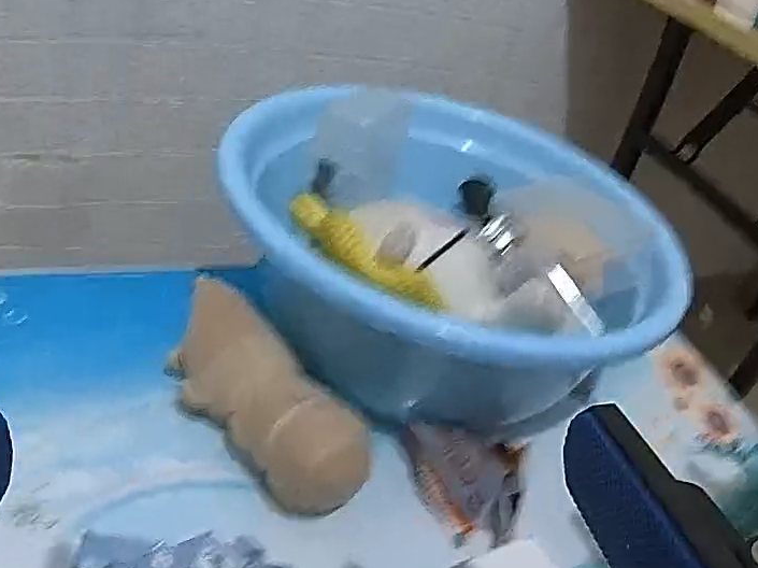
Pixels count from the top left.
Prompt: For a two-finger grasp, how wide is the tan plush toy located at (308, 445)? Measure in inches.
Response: 1.6

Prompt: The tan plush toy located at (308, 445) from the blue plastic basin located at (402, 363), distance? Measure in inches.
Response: 2.1

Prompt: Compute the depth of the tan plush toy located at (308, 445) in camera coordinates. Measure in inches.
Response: 9.4

